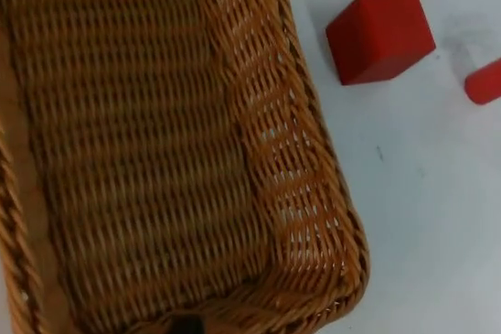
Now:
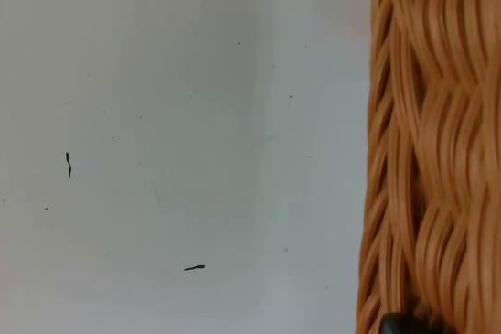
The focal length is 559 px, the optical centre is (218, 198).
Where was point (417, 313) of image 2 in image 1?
moved
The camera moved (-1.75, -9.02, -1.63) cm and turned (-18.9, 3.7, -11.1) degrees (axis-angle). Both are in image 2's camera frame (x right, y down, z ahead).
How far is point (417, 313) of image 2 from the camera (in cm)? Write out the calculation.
In image 1: it moved, so can't triangulate
Estimated depth: about 13.3 cm
